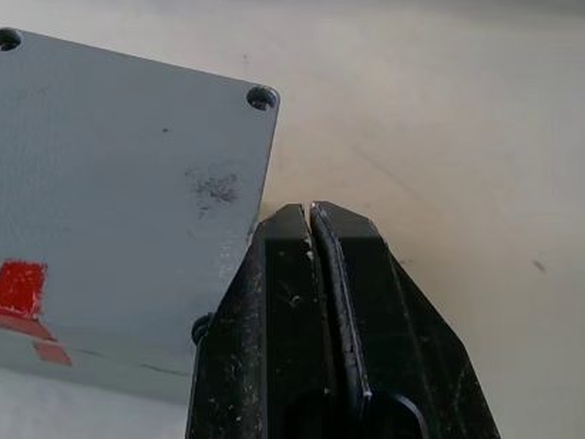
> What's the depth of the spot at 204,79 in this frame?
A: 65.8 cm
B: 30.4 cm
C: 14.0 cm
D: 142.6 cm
C
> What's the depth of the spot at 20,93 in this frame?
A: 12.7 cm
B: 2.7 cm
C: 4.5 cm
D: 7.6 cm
A
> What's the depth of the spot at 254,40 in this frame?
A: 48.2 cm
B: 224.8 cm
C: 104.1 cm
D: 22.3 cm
D
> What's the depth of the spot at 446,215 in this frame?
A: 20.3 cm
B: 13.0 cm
A
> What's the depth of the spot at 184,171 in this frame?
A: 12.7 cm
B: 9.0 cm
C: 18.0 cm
A
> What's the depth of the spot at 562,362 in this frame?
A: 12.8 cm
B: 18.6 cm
B
